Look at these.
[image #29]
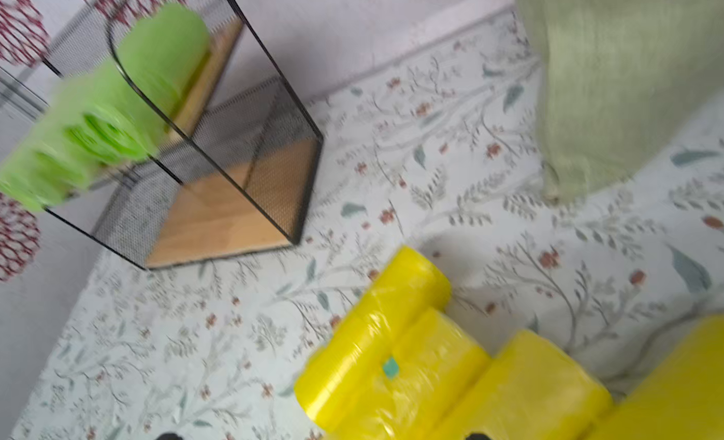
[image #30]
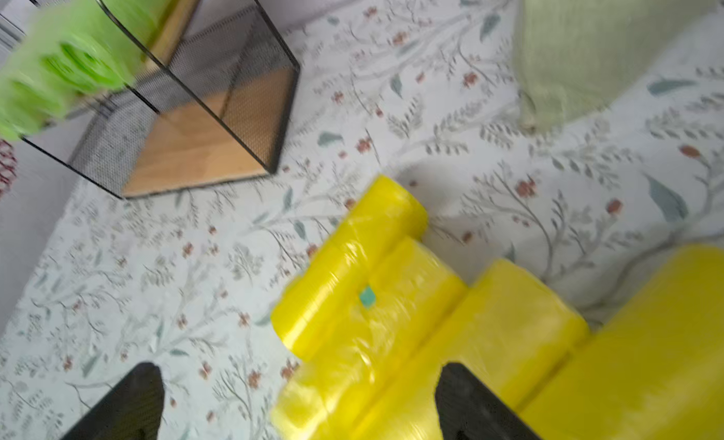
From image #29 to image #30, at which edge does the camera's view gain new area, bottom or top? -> bottom
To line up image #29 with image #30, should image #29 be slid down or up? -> up
